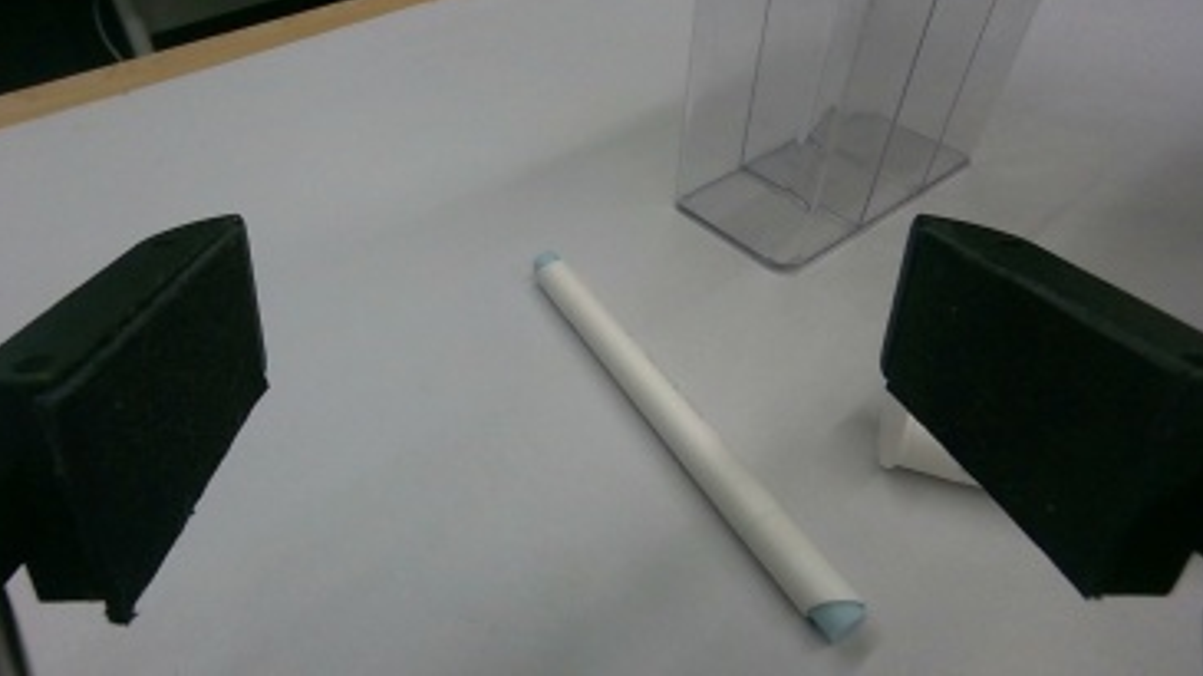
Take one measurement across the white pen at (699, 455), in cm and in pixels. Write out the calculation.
True size ≈ 14.4 cm
Edges: (534, 266), (851, 628)
Apparent size = √((851 - 534)² + (628 - 266)²) = 481 px
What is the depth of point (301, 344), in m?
0.244
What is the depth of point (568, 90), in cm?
37.8
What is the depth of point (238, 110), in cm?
37.9
